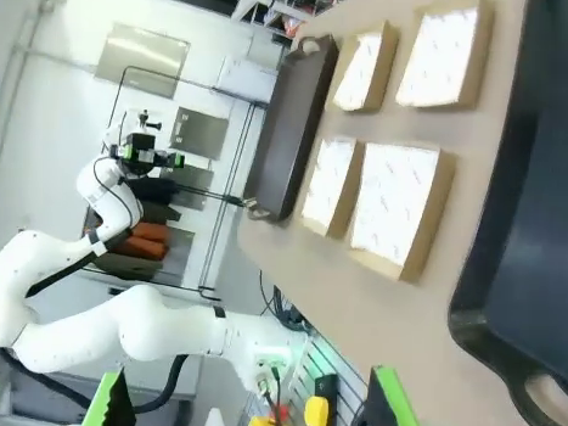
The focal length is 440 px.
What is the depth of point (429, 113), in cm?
46.4
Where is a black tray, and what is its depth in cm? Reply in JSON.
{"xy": [538, 306], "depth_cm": 27.8}
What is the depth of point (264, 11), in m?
3.521
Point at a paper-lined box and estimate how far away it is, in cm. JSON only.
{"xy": [332, 188], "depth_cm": 63.9}
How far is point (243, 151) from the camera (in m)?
4.515
